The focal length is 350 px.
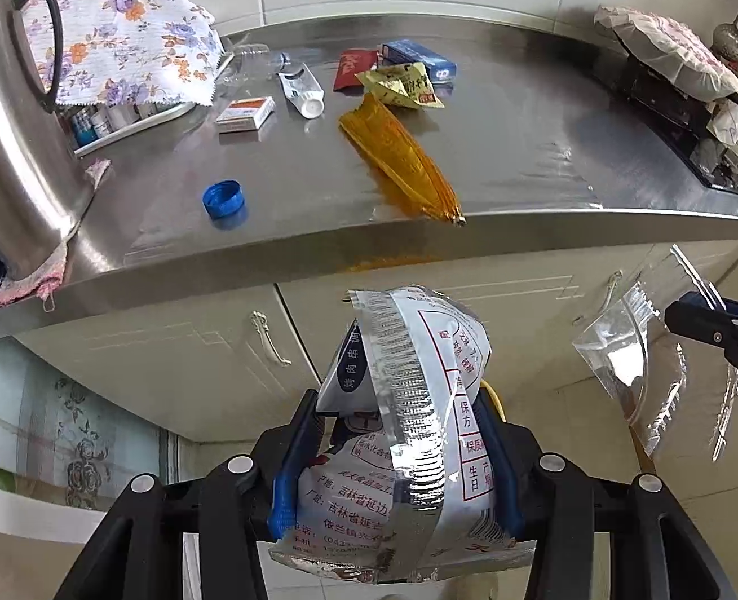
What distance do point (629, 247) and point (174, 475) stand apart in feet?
3.576

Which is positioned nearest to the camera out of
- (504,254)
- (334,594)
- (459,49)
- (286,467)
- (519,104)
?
(286,467)

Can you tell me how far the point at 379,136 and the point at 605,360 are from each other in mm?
234

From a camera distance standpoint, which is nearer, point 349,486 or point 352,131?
point 349,486

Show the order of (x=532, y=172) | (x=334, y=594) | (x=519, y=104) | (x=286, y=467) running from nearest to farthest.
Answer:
(x=286, y=467) < (x=532, y=172) < (x=519, y=104) < (x=334, y=594)

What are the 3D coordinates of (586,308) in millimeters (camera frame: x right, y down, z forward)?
(307, 10, 421)

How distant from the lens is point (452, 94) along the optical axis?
0.347 meters

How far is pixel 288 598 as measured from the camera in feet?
2.080

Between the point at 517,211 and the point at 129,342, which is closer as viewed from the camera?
the point at 517,211

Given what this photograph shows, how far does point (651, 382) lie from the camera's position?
0.405 ft

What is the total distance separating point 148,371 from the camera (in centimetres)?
41.4

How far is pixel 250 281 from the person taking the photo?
0.847ft

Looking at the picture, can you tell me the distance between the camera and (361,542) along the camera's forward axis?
0.234 ft

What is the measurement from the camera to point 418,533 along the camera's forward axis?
0.069 meters

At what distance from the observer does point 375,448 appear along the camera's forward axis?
8.8 centimetres

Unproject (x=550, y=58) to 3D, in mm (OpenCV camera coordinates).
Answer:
(346, -487, 493)

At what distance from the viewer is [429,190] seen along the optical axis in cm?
21.1

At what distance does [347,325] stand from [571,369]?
0.607 metres

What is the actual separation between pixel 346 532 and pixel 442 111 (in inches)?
14.35

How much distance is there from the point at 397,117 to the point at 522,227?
0.556 ft

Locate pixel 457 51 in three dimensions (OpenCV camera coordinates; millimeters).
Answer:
(138, -421, 459)

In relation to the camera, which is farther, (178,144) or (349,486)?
(178,144)

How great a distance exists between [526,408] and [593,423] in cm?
23.9
